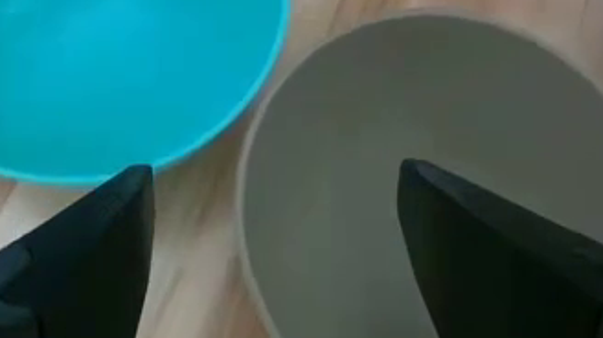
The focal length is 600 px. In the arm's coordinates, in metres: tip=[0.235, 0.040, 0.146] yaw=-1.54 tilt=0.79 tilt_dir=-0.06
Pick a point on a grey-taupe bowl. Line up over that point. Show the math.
Grey-taupe bowl: at (352, 171)
Spot straight below the gripper: (211, 285)
Error right in the picture ≈ 0.063 m
Error up in the picture ≈ 0.048 m
Picture right, in the arm's axes = (cos(yaw), sin(yaw)) = (cos(-1.54), sin(-1.54)) = (0.031, -1.000)
Picture up, in the arm's axes = (-sin(yaw), cos(yaw)) = (1.000, 0.031)
Move = error right × picture right + error up × picture up = 0.063 × (0.031, -1.000) + 0.048 × (1.000, 0.031) = (0.050, -0.062) m
Target = tip + move = (0.235, 0.040) + (0.050, -0.062) = (0.285, -0.022) m
Distance to move = √(0.050² + (-0.062)²) = 0.080 m
Lined up already (within 0.02 m)? 0.080 ≥ 0.02, so no
